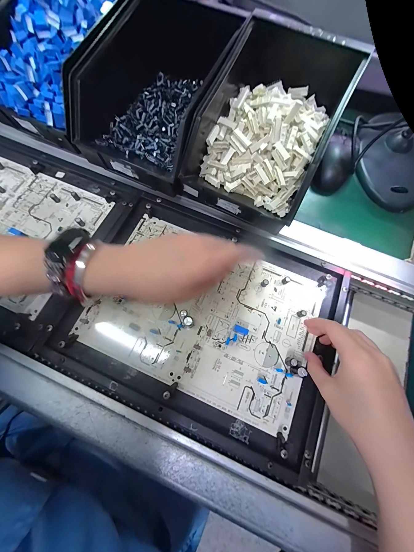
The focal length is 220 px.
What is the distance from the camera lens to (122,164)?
0.931 feet

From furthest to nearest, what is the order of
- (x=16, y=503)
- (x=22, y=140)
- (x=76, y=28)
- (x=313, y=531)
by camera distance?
(x=22, y=140), (x=76, y=28), (x=313, y=531), (x=16, y=503)

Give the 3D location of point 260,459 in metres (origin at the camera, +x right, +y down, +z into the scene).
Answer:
(0.059, 0.202, 0.237)

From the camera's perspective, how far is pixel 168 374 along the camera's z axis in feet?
0.852

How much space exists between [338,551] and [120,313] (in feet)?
1.089

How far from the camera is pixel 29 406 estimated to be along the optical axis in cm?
23.5

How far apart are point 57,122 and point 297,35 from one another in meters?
0.338

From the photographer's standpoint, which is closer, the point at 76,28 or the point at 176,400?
the point at 176,400

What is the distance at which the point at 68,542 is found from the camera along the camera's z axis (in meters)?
0.175

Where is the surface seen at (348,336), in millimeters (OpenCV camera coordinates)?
(140, 59, 212)

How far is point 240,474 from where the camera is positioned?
0.225m

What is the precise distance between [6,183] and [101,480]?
1.484 feet

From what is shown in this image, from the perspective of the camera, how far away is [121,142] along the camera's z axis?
0.315 metres

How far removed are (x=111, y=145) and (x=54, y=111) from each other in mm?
81

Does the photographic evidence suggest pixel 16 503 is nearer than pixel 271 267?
Yes

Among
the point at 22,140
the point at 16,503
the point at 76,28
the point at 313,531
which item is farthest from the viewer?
the point at 22,140

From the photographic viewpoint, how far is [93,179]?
0.345 metres

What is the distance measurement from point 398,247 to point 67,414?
48.7 centimetres

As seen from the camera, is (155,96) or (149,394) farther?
(155,96)

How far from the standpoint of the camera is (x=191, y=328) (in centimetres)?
27.8

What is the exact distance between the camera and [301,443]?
23.8 cm

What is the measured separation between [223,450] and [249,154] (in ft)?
1.184

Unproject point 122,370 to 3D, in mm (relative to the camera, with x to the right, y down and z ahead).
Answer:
(-102, 114, 260)
